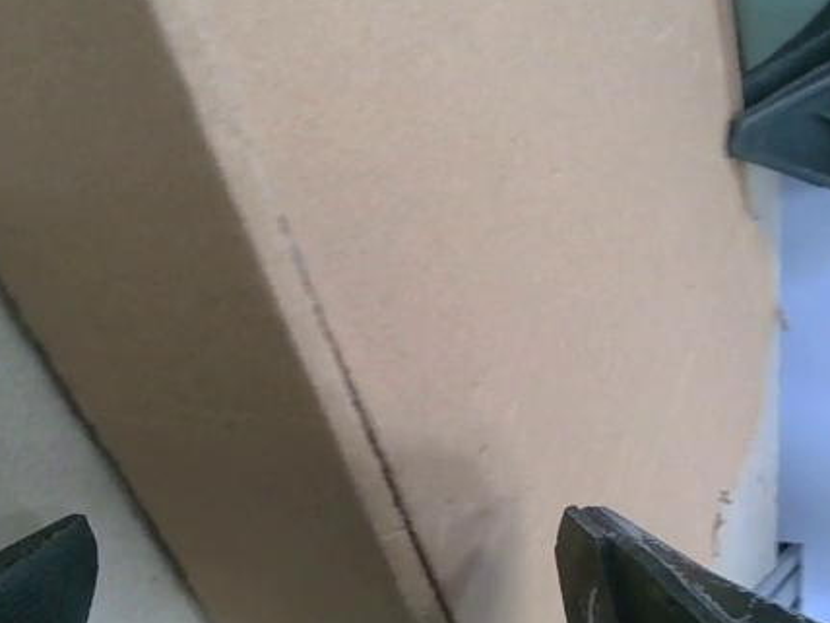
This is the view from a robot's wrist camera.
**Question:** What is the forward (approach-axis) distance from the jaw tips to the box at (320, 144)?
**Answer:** The forward offset of the box at (320, 144) from the gripper's fingertips along the tool axis is 0.9in.

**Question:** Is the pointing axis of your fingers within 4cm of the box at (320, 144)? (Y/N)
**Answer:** N

